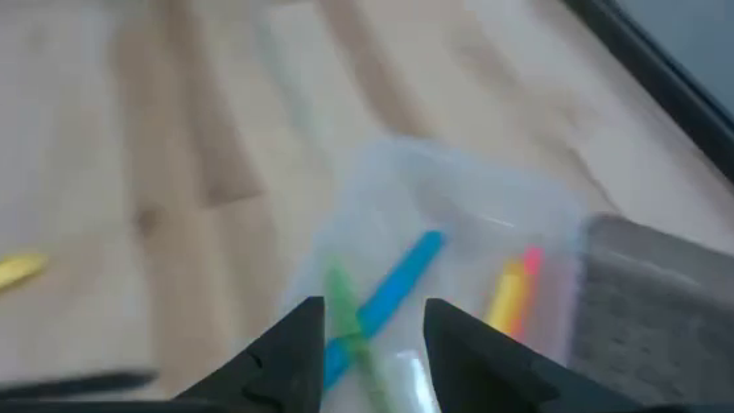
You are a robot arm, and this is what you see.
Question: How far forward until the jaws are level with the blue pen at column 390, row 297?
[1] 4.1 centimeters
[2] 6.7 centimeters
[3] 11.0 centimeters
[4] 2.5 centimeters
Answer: 3

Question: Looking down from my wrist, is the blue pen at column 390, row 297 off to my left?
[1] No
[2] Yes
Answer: 1

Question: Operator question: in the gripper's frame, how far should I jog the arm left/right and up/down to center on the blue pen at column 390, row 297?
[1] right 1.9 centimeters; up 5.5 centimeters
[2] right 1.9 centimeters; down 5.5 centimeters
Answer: 2

